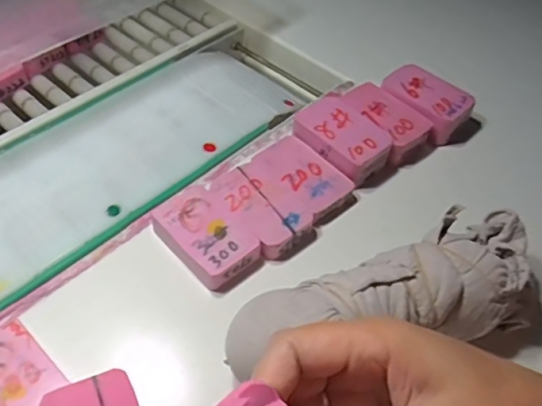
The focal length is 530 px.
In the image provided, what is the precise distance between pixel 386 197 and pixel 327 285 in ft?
0.459

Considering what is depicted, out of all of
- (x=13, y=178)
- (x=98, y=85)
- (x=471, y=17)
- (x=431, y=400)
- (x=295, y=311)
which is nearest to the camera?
(x=431, y=400)

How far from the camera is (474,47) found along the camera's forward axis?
78.4 centimetres

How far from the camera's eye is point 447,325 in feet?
1.010

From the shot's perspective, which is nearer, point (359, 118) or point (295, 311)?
point (295, 311)

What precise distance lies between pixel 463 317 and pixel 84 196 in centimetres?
25.7

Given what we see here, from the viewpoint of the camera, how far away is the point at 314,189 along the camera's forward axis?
0.390 m

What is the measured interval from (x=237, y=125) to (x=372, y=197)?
12.2cm

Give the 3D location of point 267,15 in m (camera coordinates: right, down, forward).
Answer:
(-0.004, -0.200, 0.566)

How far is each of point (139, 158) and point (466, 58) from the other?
586 millimetres

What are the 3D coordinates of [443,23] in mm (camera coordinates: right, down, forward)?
(238, -250, 756)

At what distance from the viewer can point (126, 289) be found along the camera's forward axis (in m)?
0.339

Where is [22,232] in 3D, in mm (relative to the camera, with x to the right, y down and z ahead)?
(-167, 20, 346)

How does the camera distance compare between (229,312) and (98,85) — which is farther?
(98,85)

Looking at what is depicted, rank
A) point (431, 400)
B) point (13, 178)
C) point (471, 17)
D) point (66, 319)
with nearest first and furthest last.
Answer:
point (431, 400) → point (66, 319) → point (13, 178) → point (471, 17)

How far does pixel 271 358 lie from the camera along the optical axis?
8.53 inches

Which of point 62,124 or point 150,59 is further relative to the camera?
point 150,59

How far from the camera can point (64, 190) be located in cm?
37.1

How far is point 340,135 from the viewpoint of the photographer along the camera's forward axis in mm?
409

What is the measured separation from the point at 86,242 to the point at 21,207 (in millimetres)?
55

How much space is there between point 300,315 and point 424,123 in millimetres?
227

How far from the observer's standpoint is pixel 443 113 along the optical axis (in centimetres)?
43.6

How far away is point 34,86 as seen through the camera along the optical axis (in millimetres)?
458
